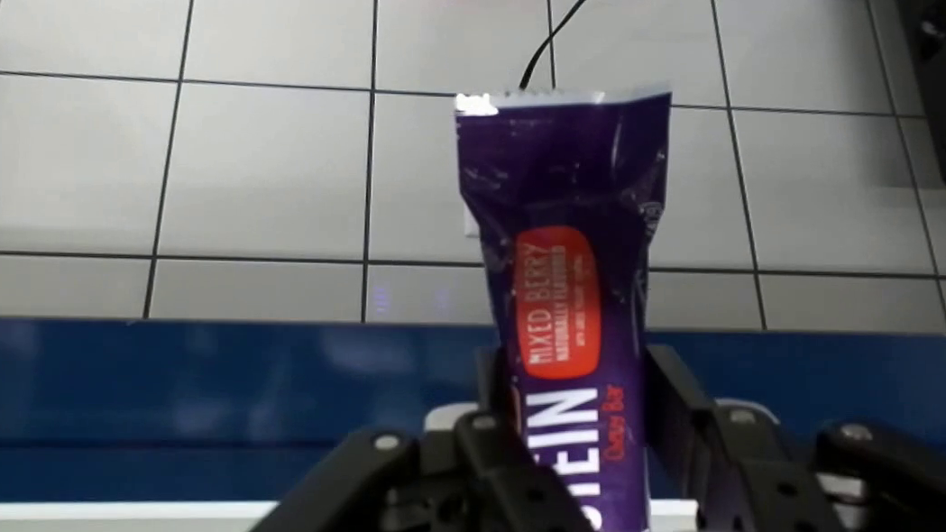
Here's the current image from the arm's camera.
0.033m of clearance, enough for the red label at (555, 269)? yes
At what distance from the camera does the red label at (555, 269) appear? approximately 0.148m
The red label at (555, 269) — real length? approximately 0.035m
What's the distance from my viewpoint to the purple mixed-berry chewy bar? approximately 0.142m
